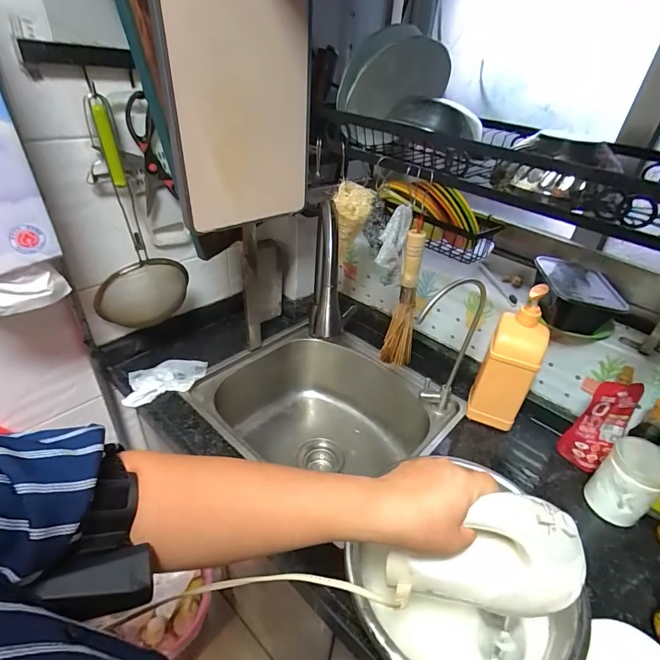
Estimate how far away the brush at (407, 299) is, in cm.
66.9
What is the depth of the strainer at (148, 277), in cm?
68.9
